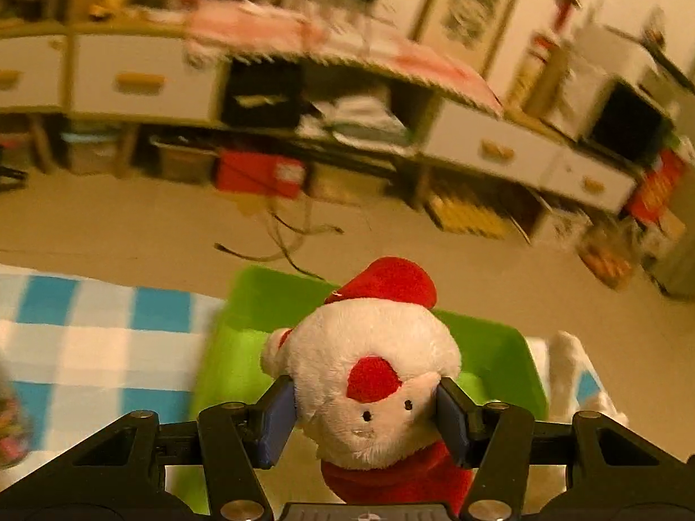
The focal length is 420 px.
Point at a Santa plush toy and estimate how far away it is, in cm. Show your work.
Position in the image: (367, 361)
Endpoints: (315, 442), (460, 362)
Size in the image = √((460 - 315)² + (442 - 362)²) = 166 px
True size ≈ 5.9 cm
Distance from the camera = focal length × true size / size in the image = 420 × 5.9 / 166 = 14.9 cm
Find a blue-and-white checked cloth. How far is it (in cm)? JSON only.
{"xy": [87, 351], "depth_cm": 27.3}
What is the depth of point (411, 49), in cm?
102.0
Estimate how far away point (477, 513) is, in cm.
6.0
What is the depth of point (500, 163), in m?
1.192
